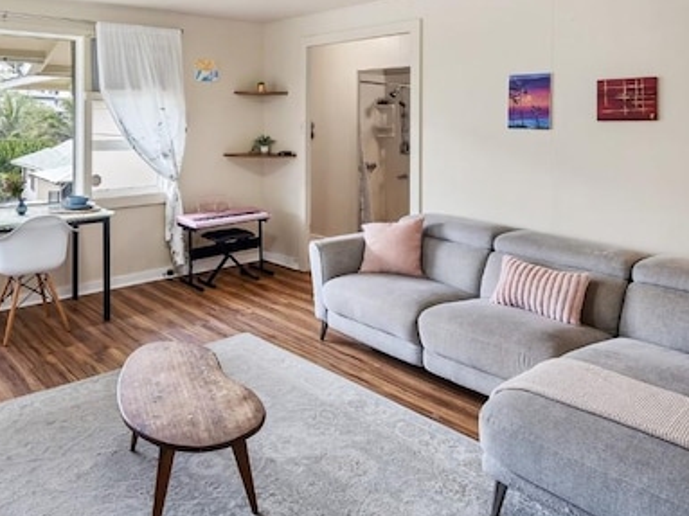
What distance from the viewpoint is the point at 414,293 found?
141 inches

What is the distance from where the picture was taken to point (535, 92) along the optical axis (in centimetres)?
392

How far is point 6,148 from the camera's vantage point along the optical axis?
4347mm

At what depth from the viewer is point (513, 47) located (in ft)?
13.1

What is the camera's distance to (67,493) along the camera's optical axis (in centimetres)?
226

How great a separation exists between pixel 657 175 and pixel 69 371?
3.53 m

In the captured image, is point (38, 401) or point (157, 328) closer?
point (38, 401)

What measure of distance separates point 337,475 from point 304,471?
0.13 metres

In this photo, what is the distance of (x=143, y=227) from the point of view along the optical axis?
522 centimetres

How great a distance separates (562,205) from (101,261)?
365 centimetres

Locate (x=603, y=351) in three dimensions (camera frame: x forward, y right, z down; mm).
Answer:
(2843, 1134, 407)

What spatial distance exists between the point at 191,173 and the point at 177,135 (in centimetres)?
47

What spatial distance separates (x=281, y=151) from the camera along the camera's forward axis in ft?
19.1

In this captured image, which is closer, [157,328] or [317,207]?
[157,328]

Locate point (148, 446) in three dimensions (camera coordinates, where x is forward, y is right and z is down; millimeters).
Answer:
(2623, -881, 840)

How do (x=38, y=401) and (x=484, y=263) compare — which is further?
(x=484, y=263)

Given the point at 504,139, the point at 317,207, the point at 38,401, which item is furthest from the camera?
the point at 317,207

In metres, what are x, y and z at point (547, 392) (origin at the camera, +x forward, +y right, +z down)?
(2.26, 0.71, 0.47)

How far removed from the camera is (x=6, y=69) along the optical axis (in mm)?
4322

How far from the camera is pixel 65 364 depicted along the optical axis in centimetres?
345

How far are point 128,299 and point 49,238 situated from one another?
1.11 metres

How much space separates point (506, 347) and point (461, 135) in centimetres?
191

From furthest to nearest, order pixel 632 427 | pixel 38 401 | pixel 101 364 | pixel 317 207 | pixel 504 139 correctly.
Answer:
pixel 317 207, pixel 504 139, pixel 101 364, pixel 38 401, pixel 632 427
